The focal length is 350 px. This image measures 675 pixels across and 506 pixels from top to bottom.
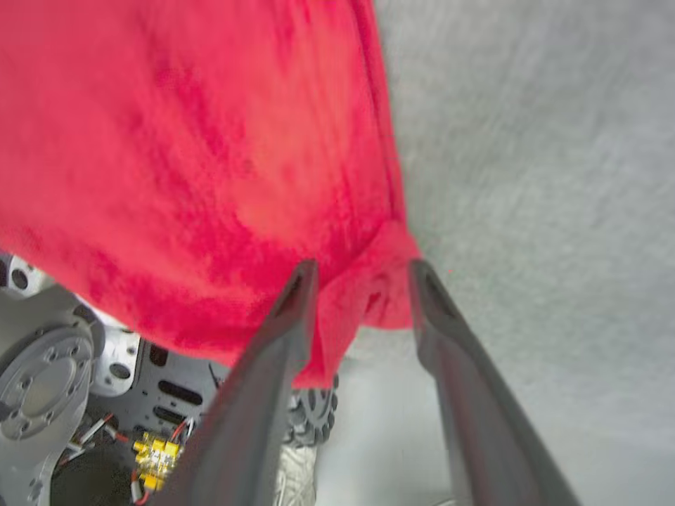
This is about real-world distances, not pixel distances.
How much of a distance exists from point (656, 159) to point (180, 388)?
1.463ft

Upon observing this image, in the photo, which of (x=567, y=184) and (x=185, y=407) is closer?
(x=567, y=184)

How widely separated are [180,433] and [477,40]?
458 mm

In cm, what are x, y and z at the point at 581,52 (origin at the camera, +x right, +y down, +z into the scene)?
(6.9, -5.7, 9.1)

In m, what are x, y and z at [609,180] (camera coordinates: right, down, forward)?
(0.086, -0.023, 0.102)

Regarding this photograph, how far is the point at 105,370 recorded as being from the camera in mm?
387

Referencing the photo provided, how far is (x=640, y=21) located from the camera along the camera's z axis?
8.1cm

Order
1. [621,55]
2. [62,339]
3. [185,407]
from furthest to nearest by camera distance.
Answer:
1. [185,407]
2. [62,339]
3. [621,55]

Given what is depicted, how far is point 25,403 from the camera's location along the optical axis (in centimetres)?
27.5

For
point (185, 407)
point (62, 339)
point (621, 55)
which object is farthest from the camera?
point (185, 407)

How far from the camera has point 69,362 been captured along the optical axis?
0.31 m

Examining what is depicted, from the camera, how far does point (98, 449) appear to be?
16.62 inches

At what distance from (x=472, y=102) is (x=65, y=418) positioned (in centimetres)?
42.6

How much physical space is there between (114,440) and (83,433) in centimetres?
3.6

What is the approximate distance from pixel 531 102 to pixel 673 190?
5.3 cm

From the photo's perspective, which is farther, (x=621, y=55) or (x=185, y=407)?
(x=185, y=407)

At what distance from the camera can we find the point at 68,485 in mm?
383

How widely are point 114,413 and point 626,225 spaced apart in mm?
510

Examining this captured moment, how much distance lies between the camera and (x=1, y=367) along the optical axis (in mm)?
245

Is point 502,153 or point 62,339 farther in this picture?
point 62,339

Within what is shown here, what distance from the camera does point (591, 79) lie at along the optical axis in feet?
0.31

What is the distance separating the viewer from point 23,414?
276 mm

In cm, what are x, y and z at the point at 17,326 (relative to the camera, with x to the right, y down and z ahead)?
(-24.0, 5.5, 26.3)
